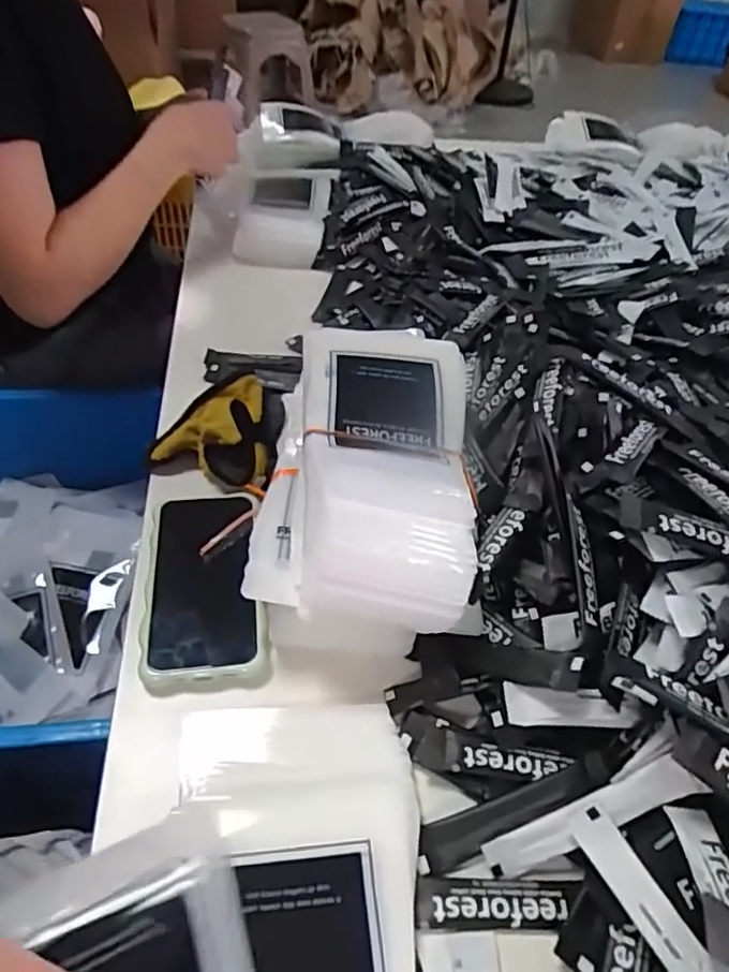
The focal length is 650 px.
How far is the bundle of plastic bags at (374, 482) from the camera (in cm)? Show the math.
Edge pixels: (374, 330), (374, 626)
Real size ≈ 21.7 cm
Size in pixels = 626 − 330 = 296 px
Depth = focal length × real size ÷ size in pixels = 650 × 21.7 ÷ 296 = 47.7 cm
